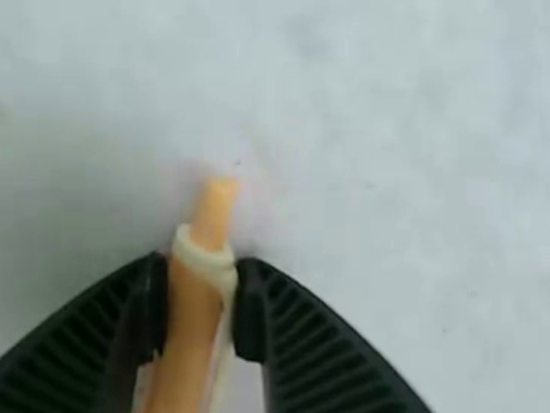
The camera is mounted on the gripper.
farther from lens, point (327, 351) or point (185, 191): Point (185, 191).
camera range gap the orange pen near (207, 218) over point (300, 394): 4.1 cm.
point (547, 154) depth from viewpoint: 14.2 cm.
